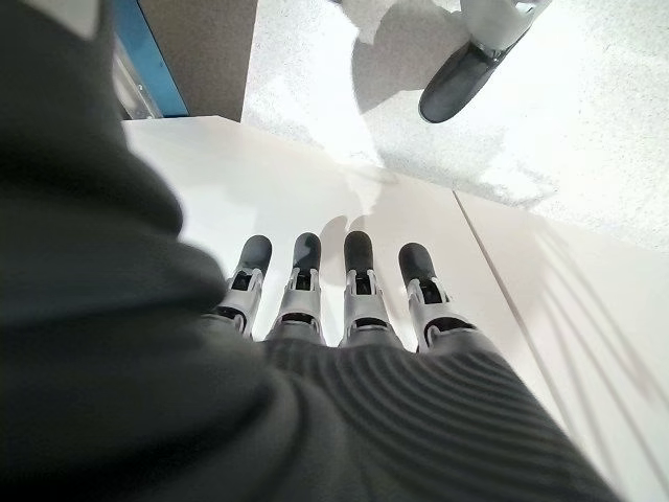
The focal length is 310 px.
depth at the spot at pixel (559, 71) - 42.0 centimetres
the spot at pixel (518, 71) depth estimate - 43.5 centimetres
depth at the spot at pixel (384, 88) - 50.1 centimetres
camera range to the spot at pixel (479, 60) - 40.6 centimetres
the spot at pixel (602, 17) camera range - 38.0 centimetres
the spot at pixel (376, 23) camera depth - 46.0 centimetres
